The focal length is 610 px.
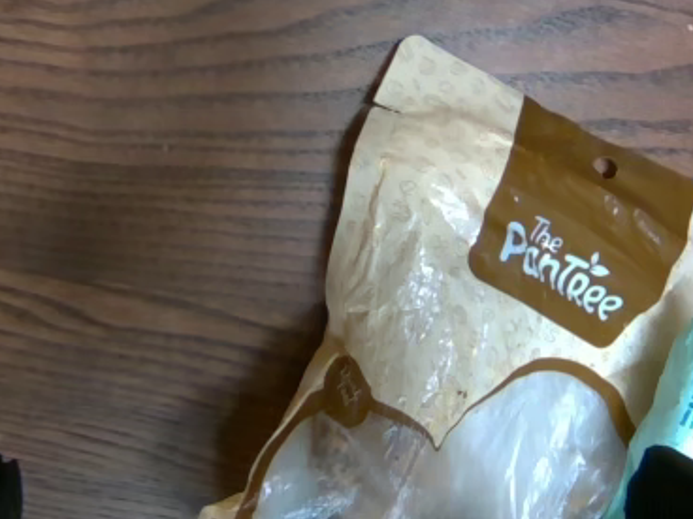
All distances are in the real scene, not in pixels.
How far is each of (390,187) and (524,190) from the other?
0.133ft

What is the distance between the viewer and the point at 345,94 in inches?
7.83

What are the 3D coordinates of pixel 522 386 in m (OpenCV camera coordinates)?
(0.055, 0.040, 0.196)

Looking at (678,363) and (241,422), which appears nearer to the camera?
(678,363)

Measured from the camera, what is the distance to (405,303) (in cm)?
17.7

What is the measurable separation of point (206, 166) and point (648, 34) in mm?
149

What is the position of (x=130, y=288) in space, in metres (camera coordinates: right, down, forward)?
(-0.074, 0.010, 0.205)

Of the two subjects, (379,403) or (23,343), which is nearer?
(379,403)

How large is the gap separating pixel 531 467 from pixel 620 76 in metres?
0.13

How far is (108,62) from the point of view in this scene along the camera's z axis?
0.19 meters

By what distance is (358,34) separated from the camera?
0.20 m

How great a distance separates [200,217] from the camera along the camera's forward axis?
202 millimetres

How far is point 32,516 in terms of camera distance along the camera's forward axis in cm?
21.7

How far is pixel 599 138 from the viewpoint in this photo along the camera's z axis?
0.681 feet

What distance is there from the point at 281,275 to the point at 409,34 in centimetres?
8.9

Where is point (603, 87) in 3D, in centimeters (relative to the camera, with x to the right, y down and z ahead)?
(8.3, -5.6, 20.5)

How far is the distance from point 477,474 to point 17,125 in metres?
0.19

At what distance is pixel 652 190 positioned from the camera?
0.672ft

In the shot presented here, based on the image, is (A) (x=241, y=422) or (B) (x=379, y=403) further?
(A) (x=241, y=422)

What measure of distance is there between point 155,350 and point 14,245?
6.0 cm

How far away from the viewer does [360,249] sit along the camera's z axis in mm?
189
